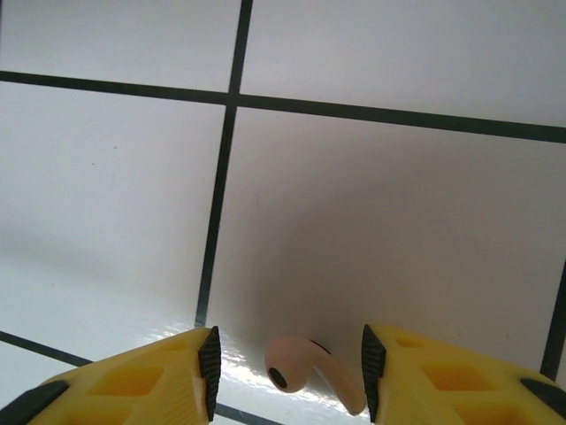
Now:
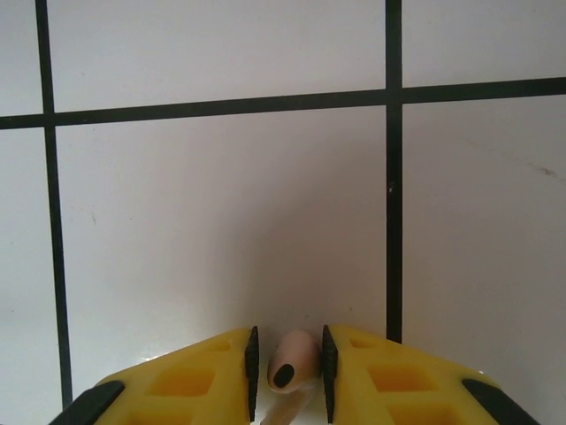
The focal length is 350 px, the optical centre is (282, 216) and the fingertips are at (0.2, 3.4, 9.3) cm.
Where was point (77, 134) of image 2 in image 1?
[258, 118]
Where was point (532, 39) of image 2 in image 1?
out of view
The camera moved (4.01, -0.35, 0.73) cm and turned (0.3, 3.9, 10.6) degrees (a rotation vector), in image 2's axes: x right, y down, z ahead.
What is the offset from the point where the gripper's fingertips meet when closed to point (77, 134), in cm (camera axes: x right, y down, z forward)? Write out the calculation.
Same point in image 1: (258, 118)
Lens distortion: small
Corrected for the turn = (258, 118) rotated by (-0.3, -3.9, -10.6) degrees = (216, 127)
Shift in x = 216 − 77 = 139 px
Pixels from centre = 216 − 282 = -66 px
Depth = (focal length × move right − pixels from centre × move ahead) ÷ shift = (350 × 4.01 − (-66) × 0.73) ÷ 139 = (1403.5 − (-48.18)) ÷ 139 = 1451.68 ÷ 139 = 10.4 cm
Right of the camera = (x − centre x) × depth ÷ focal length = (77 − 282) × 10.4 ÷ 350 = -6.1 cm
Down from the camera = (y − centre y) × depth ÷ focal length = (134 − 216) × 10.4 ÷ 350 = -2.4 cm
Offset = (right, down, depth) − fingertips = (-6.1, -2.4, 10.4) − (0.2, 3.4, 9.3) = (-6.3, -5.8, 1.1) cm
Between the fingers? no
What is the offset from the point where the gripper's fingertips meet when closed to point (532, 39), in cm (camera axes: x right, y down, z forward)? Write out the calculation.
Same point in image 1: out of view, so can't triangulate
Estimated depth ≈ 8.1 cm
Right of the camera = (x − centre x) × depth ÷ focal length = (532 − 282) × 8.1 ÷ 350 = 5.8 cm
Down from the camera = (y − centre y) × depth ÷ focal length = (39 − 216) × 8.1 ÷ 350 = -4.1 cm
Offset = (right, down, depth) − fingertips = (5.8, -4.1, 8.1) − (0.2, 3.4, 9.3) = (5.6, -7.5, -1.2) cm
Between the fingers? no
